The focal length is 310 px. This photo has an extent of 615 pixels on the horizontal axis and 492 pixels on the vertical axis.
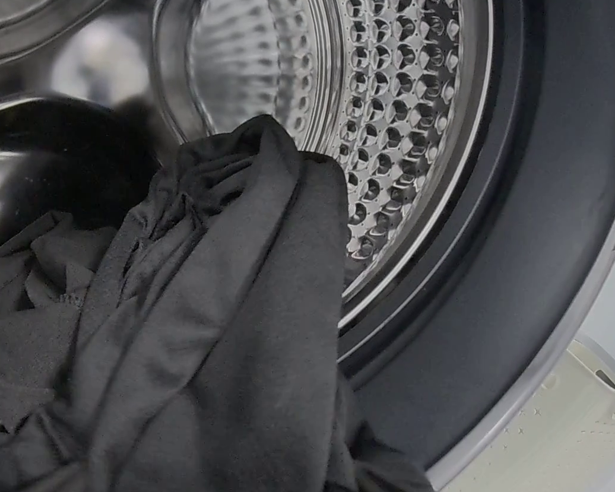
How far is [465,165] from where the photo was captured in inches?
6.02

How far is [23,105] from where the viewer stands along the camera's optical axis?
0.170 metres

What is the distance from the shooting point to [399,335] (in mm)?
141

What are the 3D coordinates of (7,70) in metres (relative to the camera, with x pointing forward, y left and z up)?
(0.151, 0.209, 0.152)

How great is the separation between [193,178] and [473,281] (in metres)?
0.139

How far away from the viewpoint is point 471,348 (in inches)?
4.88

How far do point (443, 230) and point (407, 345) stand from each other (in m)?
0.057

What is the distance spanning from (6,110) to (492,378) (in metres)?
0.349

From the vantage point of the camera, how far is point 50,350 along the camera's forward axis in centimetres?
9.6

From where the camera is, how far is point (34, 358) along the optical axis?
0.092 metres

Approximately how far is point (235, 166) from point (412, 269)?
0.321 feet

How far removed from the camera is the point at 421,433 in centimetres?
11.2

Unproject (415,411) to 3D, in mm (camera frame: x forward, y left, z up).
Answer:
(115, -47, -64)

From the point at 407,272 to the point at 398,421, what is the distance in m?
0.070

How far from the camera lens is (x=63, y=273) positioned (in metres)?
0.124

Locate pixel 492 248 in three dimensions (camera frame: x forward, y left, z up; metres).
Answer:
(0.135, -0.082, 0.001)

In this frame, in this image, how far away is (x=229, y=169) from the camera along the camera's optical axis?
5.82 inches

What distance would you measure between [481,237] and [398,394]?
0.078 m
